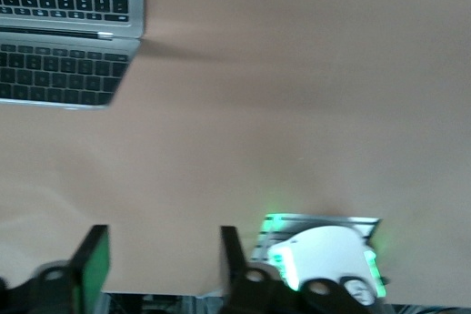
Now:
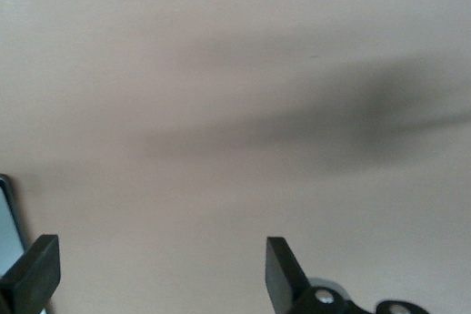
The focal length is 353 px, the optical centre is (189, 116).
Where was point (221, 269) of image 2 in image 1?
[336, 8]
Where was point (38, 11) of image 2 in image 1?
out of view
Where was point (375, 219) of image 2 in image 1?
out of view
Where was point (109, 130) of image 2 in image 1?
out of view
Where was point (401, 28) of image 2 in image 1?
out of view
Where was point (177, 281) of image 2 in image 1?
[287, 10]
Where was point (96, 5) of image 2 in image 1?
out of view
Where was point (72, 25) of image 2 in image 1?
out of view
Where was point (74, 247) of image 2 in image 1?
out of view
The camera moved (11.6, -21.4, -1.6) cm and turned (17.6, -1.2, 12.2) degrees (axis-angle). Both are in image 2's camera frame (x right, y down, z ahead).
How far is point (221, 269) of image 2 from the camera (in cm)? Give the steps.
Match in image 1: (336, 8)
Lens distortion: small
With the camera's turn undone = (336, 8) rotated by (-17.6, 1.2, -12.2) degrees = (322, 91)
Shift in y = 91 - 269 = -178 px
Pixels from centre = 91 - 116 = -25 px
Depth = (focal length * move down - pixels from centre * move ahead) / shift = (353 * (-21.4) - (-25) * (-1.6)) / (-178) = (-7554.2 - 40) / (-178) = -7594.2 / (-178) = 42.7 cm
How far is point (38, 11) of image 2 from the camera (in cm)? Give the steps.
Match in image 1: out of view, so can't triangulate
Estimated depth: about 32.0 cm
